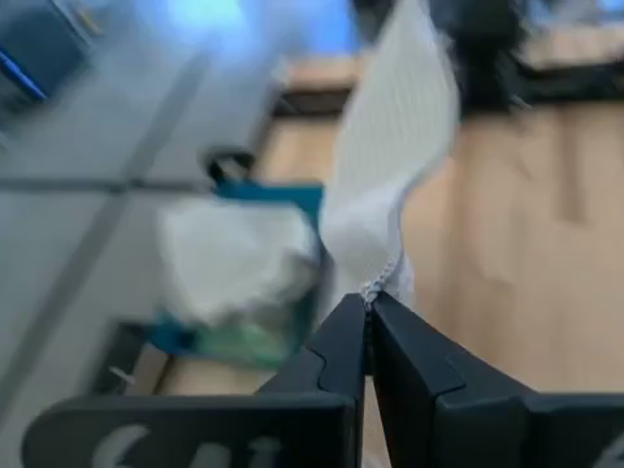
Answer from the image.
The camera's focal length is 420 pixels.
Operator: Depth to point [56, 248], please. Use a full sentence.
Robot: From the lens, point [56, 248] is about 2214 mm away.
Operator: How far from the camera would you say point [229, 349] is? Use a full sentence.
Robot: Along the camera's viewing axis, point [229, 349] is 493 mm out.
Operator: How much farther than point [343, 372] is point [34, 259] from the camera? Use a full sentence.
Robot: In this image, point [34, 259] is behind point [343, 372] by roughly 2155 mm.
Operator: Depth to point [443, 376], please. Use a full sentence.
Robot: The distance from the camera to point [443, 376] comes out to 62 mm.
Operator: Compute the depth of point [319, 334] in camera coordinates. Use a full sentence.
Robot: From the lens, point [319, 334] is about 80 mm away.
Operator: Let me know the depth of point [9, 202]. Use a full sentence.
Robot: By my estimate, point [9, 202] is 2630 mm from the camera.
Operator: Estimate, in the real 3D scene, the distance from point [229, 349] to point [319, 334]. Use a full sentence.
Robot: Between point [229, 349] and point [319, 334], the distance is 440 mm.
